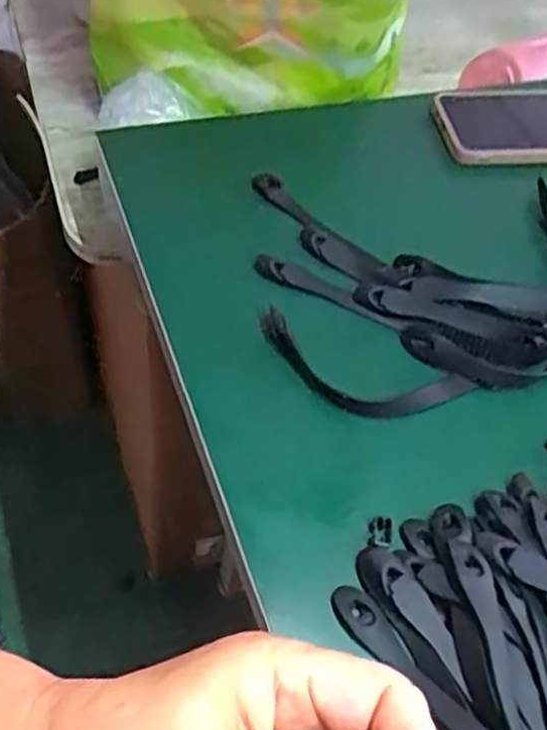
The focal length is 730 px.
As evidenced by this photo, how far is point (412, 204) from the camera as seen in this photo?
24.68 inches

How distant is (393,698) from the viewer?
22.4cm

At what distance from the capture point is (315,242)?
1.657ft

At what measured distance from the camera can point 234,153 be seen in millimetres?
621

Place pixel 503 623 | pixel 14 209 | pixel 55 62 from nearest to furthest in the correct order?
pixel 503 623
pixel 55 62
pixel 14 209

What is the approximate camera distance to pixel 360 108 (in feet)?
2.105

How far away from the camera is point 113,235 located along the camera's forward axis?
2.067 feet

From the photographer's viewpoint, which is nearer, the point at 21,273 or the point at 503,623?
the point at 503,623

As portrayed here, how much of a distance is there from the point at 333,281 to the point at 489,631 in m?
0.245

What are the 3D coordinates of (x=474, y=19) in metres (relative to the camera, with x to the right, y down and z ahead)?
(0.241, -0.413, 0.973)

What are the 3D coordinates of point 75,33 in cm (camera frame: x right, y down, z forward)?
(-21.8, -35.3, 83.2)

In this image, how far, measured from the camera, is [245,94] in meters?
0.642

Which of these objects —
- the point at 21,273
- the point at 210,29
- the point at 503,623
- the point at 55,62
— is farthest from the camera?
the point at 21,273

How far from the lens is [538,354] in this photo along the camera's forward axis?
460 millimetres

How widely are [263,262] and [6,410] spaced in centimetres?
88.5

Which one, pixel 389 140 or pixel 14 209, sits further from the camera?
pixel 14 209

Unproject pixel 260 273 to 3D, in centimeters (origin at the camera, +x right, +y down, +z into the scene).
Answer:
(-1.0, -5.7, 49.0)

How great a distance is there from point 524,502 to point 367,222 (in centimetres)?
31.2

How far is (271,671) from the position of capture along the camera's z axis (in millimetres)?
224

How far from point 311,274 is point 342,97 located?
0.221 meters

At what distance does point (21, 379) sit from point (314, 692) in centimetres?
105.8

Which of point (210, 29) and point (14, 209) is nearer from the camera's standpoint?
point (210, 29)

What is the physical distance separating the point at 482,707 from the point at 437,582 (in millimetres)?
59
